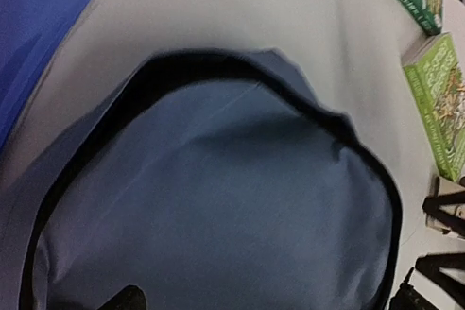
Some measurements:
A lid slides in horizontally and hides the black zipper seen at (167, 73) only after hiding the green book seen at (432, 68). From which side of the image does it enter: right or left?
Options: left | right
right
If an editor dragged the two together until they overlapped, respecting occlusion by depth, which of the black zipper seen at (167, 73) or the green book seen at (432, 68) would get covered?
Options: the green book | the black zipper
the green book
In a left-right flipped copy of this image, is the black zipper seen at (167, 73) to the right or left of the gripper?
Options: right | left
right
